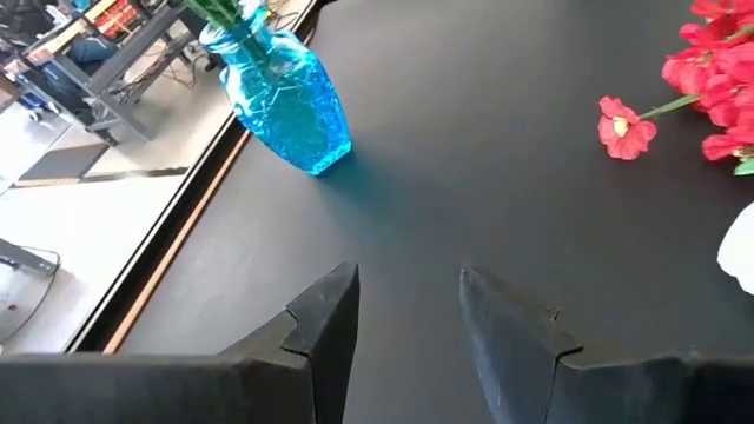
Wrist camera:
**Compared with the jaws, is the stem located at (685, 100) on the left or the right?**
right

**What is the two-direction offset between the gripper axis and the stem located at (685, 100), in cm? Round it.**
right by 15 and up by 4

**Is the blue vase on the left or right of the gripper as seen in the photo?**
left

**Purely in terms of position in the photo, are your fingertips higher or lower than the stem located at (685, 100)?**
Lower.

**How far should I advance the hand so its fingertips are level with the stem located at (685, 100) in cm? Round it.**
11

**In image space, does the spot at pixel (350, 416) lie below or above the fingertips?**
Below.

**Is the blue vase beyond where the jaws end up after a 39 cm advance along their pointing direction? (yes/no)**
No.

